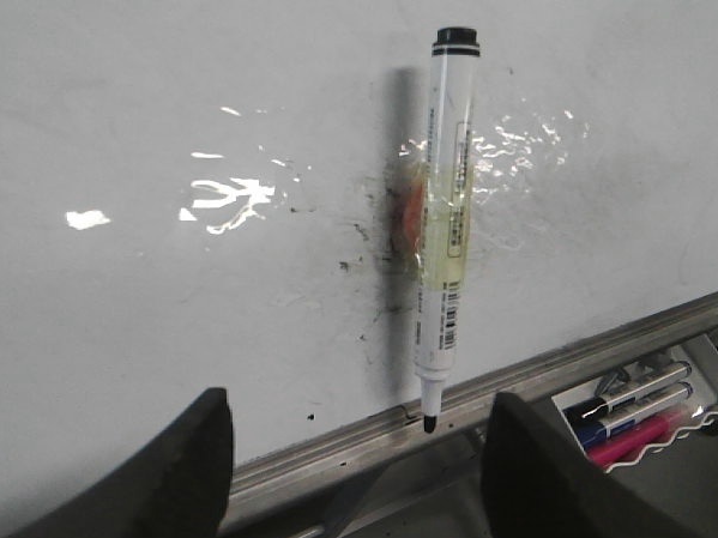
Query: How close are the fingertips to the whiteboard at x=160, y=300, distance-wise, in centimetres? Leave out the unit.
Result: 9.5
